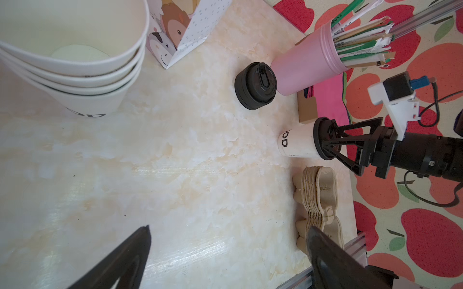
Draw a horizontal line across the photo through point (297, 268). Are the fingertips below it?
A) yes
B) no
B

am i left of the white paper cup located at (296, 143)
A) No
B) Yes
B

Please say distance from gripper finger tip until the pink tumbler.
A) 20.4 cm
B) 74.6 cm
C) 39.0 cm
C

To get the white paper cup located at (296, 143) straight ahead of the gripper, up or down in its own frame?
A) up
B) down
B

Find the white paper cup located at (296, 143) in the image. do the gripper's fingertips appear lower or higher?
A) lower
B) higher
A

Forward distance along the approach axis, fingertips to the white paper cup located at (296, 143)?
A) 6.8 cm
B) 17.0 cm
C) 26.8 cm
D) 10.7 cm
C

